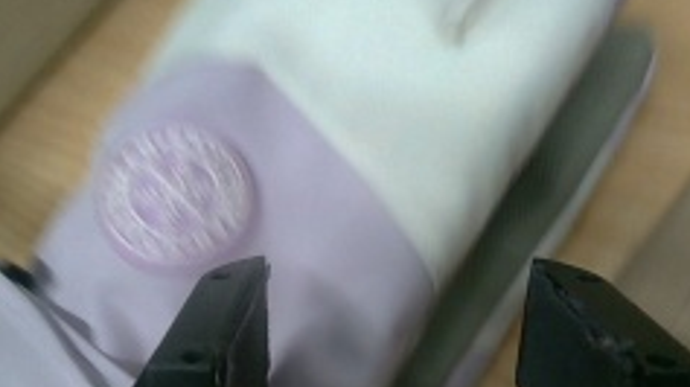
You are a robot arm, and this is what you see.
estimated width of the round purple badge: 0.025 m.
